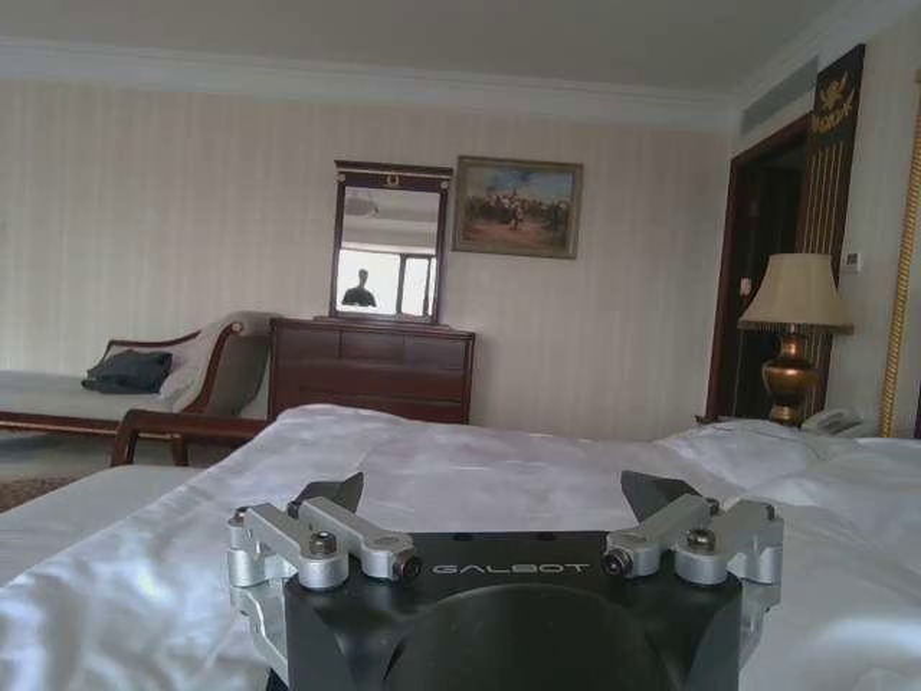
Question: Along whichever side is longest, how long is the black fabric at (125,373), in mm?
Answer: 447 mm

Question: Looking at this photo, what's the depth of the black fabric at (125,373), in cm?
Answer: 314.8 cm

